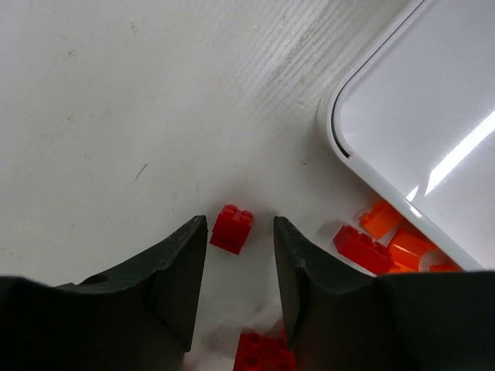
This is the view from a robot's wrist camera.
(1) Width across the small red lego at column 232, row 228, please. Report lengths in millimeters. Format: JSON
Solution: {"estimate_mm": 16}
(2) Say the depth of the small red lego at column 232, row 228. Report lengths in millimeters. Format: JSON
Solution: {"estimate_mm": 141}
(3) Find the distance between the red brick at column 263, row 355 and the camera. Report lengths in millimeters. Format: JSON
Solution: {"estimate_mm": 151}
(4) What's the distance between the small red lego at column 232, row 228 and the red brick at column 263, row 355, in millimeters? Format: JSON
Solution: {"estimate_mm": 68}
